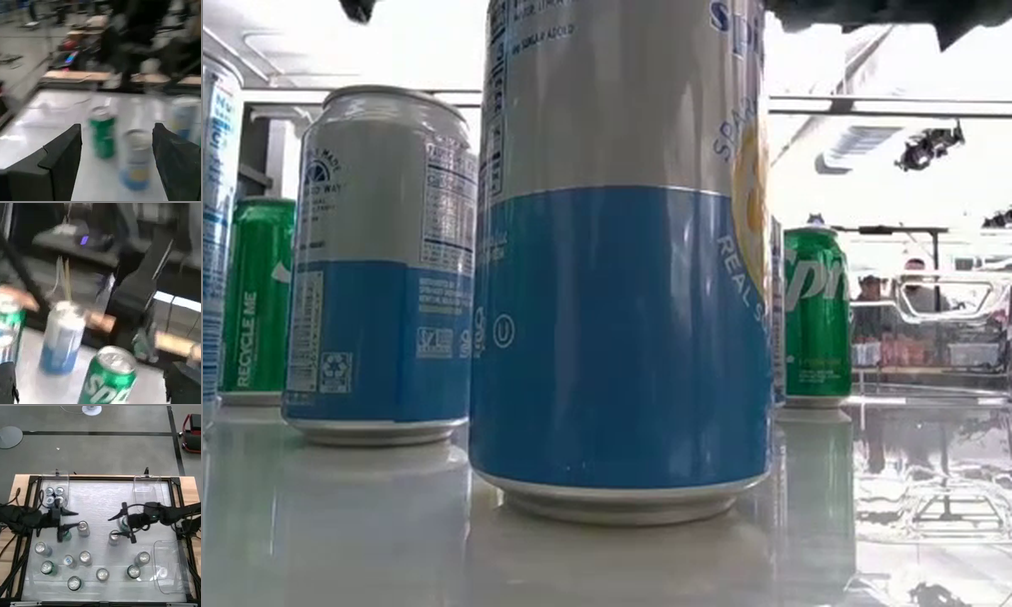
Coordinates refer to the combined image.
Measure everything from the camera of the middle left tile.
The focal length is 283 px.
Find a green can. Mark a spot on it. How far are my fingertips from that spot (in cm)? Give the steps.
Where the fingertips would meet: pixel (94, 373), depth ≈ 10.9 cm
Green can: pixel (102, 384), depth ≈ 36.4 cm
Ahead = object depth − fingertip depth = 36.4 − 10.9 = 25.5 cm
Right of the fingertips ≈ 3.5 cm
Down from the fingertips ≈ 5.7 cm
Total distance = √(ahead² + right² + down²) = √(25.5² + 3.5² + 5.7²) = 26.4 cm
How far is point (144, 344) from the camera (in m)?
0.637
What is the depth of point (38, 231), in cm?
294.0
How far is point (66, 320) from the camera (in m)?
0.462
